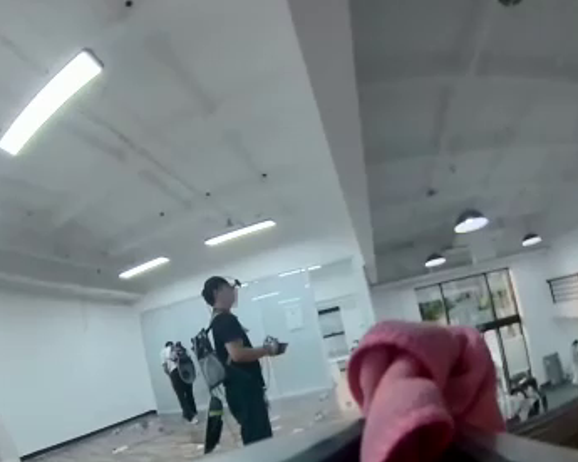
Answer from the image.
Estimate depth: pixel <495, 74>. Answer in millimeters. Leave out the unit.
2331
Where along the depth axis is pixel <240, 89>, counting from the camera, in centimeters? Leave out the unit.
278.9
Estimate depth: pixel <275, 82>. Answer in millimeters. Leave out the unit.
2749
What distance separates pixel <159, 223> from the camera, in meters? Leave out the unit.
4.981
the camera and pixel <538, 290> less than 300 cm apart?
no
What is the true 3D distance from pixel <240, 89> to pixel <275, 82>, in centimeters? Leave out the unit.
37.1
